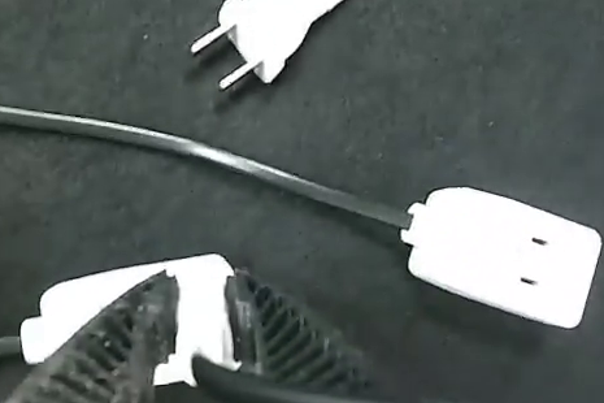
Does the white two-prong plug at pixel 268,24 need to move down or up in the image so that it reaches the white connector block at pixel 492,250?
Down
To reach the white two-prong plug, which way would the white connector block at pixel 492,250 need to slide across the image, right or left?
Left
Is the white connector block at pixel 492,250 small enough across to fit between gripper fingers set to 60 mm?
Yes
